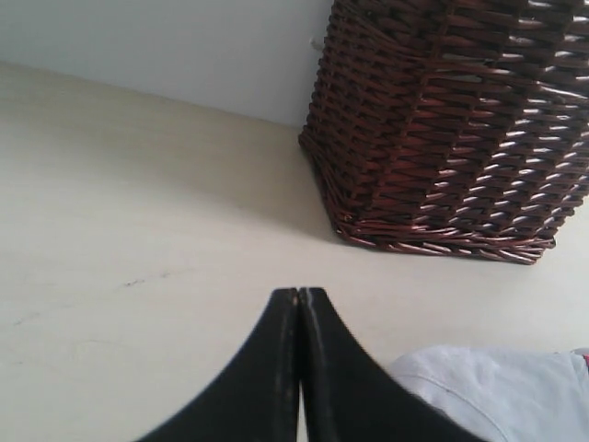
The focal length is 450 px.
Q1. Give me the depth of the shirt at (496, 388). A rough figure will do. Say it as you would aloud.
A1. twelve inches

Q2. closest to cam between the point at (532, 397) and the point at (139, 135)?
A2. the point at (532, 397)

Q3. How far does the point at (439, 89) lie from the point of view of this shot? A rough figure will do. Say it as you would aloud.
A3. fifteen inches

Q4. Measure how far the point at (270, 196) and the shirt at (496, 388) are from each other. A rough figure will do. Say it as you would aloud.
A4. eleven inches

